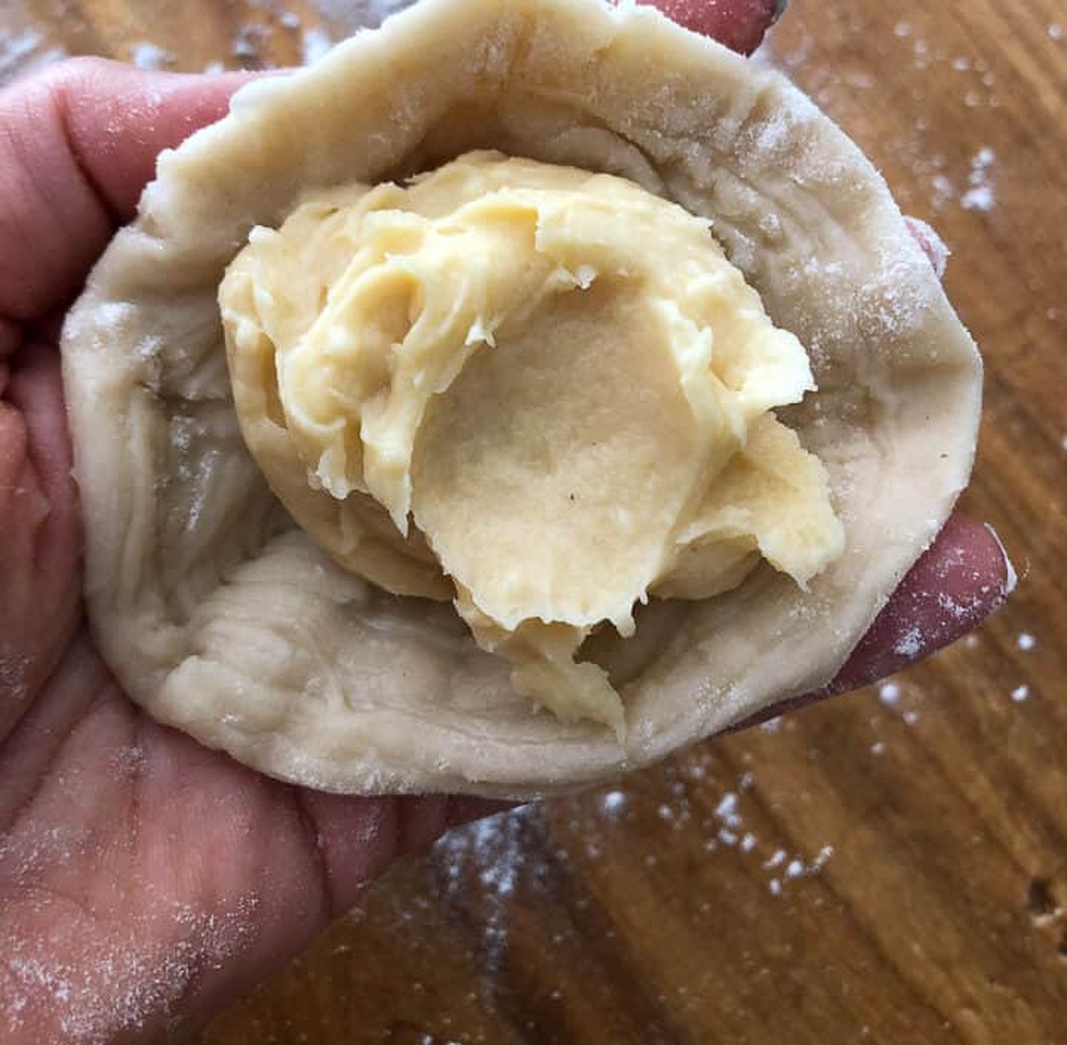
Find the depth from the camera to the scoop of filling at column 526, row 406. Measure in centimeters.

roughly 15.2 centimeters

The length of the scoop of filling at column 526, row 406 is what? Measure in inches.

roughly 2.2 inches

